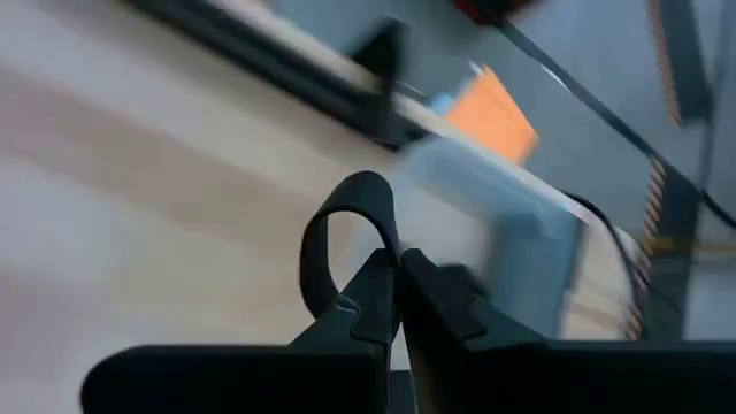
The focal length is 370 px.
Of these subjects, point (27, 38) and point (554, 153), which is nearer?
point (27, 38)

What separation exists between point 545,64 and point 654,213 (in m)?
1.01

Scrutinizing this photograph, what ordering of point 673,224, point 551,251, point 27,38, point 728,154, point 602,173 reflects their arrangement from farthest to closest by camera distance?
point 728,154 → point 673,224 → point 602,173 → point 551,251 → point 27,38

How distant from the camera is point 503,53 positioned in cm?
149.3

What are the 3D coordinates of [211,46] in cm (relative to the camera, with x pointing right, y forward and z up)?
(-8.7, 20.8, 8.8)

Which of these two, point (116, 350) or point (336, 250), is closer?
point (116, 350)

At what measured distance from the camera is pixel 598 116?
1753 mm

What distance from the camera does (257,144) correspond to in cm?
22.1

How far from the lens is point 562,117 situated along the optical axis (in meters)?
1.63

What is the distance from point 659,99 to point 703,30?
749mm

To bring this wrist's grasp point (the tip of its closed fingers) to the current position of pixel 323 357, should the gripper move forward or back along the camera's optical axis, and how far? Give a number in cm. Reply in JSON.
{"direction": "back", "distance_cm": 7.5}

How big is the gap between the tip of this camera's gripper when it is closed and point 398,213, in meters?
0.15

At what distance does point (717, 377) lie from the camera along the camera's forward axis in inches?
1.40

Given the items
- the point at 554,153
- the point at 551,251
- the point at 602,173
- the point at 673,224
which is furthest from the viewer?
the point at 673,224

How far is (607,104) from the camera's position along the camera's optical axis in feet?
5.88

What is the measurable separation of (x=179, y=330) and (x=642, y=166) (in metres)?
2.28

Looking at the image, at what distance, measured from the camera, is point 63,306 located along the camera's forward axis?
17.6 centimetres

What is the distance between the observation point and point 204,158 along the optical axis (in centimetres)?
20.8

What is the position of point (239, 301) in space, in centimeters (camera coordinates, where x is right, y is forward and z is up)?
(-7.1, 21.0, -5.5)

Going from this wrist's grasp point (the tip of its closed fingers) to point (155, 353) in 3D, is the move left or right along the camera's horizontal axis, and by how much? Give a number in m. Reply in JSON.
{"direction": "left", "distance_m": 0.030}

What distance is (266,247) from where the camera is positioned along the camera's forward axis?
0.719 ft

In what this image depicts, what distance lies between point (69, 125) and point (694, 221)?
9.040ft

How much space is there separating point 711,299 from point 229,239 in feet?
9.34

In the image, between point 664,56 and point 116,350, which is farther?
point 664,56

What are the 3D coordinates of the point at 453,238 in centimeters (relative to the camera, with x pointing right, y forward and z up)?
(6.4, 27.6, -2.6)

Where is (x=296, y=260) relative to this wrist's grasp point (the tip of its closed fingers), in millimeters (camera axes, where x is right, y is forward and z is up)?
(-53, 117, -16)

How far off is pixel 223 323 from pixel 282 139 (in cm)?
11.1
